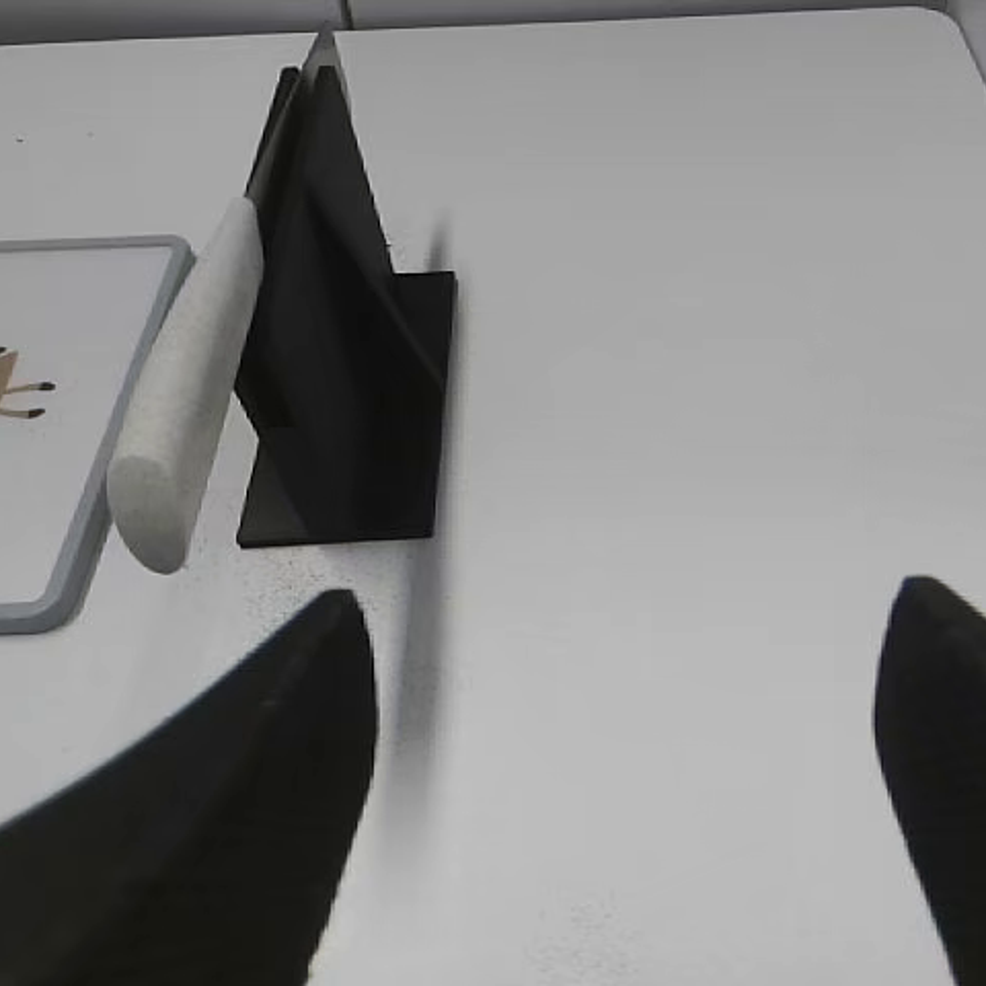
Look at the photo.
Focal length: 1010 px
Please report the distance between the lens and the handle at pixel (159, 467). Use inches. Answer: 9.8 inches
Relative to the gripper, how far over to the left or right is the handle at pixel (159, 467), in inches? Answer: 4.5 inches left
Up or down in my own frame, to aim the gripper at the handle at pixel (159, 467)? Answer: down
